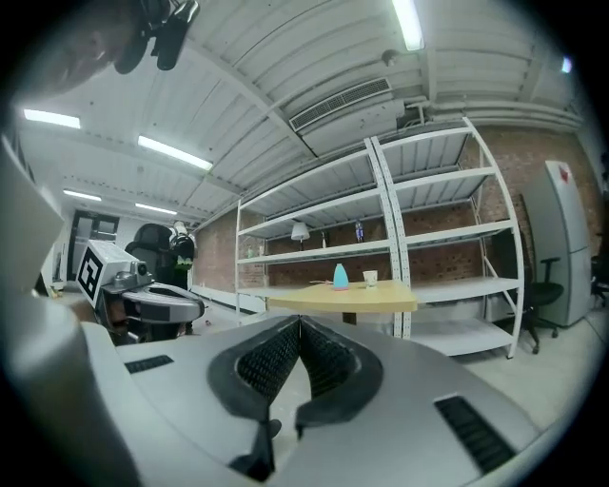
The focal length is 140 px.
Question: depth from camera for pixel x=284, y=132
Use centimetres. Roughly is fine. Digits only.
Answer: 186

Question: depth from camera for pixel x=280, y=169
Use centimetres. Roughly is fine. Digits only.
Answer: 273

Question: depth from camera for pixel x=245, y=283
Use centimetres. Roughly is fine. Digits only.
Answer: 284

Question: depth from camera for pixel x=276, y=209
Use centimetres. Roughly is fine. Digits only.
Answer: 231

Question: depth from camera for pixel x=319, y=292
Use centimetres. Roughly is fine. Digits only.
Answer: 75

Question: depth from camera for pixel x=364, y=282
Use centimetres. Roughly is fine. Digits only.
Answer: 91

